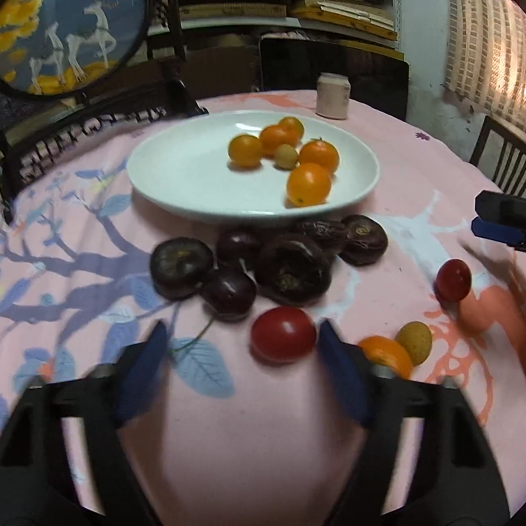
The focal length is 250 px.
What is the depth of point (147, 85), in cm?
35.2
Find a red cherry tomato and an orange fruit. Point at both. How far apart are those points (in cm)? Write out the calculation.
Red cherry tomato: at (283, 334), depth ≈ 11.1 cm
Orange fruit: at (386, 355), depth ≈ 9.2 cm
Difference across the image ≈ 4.6 cm
Depth difference = 11.1 - 9.2 = 1.9 cm
Total distance = sqrt(difference across the image^2 + depth difference^2) = sqrt(4.6^2 + 1.9^2) = 5.0 cm
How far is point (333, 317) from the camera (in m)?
0.141
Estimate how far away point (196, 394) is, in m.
0.113
